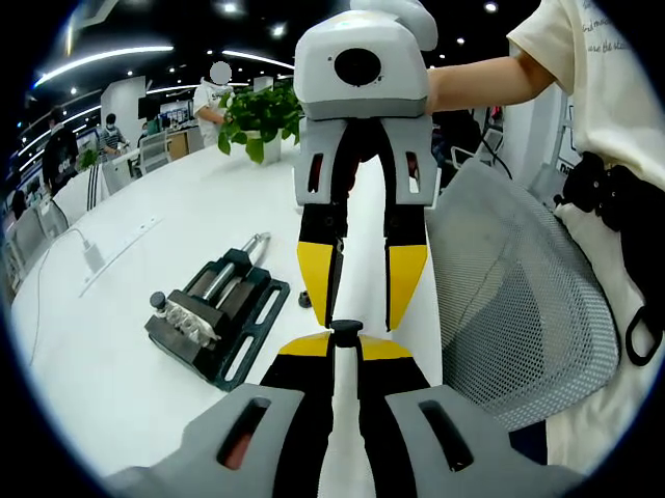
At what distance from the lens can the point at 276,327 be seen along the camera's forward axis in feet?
0.697

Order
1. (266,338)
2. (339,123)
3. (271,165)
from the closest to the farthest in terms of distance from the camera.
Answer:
(339,123) < (266,338) < (271,165)

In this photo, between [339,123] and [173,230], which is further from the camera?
[173,230]

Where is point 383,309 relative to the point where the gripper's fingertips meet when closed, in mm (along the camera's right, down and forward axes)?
(46, 21, 126)

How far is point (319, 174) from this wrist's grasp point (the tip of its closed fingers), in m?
0.099

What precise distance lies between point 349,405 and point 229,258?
0.662ft

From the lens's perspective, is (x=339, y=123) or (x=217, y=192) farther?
(x=217, y=192)

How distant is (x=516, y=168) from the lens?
4.111 feet

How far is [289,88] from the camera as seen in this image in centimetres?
61.4

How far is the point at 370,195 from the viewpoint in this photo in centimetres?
50.7

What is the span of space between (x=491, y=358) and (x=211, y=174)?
0.832m

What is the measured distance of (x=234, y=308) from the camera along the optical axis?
19.7cm

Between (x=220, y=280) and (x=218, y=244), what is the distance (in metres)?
0.137

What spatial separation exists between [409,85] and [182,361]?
259 mm

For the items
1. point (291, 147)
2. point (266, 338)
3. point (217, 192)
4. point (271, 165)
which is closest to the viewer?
point (266, 338)

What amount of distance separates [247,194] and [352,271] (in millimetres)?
348

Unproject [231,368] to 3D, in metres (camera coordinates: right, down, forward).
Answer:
(-0.104, 0.121, 0.163)

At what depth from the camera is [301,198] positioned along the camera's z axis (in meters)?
0.126

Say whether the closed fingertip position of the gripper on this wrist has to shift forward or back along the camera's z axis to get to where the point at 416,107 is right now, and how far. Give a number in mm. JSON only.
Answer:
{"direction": "back", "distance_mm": 18}

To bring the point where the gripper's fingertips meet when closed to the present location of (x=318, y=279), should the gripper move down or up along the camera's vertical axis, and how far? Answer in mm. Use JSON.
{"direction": "up", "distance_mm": 35}

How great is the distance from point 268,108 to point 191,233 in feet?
1.564

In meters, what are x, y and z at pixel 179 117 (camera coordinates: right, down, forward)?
(-4.086, -3.115, 3.746)

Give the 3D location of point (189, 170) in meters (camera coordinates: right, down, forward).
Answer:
(-0.608, -0.283, 0.695)

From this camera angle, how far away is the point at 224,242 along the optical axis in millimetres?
329

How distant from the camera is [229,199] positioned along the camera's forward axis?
18.29 inches

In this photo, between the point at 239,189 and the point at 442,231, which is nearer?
the point at 442,231

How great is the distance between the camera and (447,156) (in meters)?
2.437
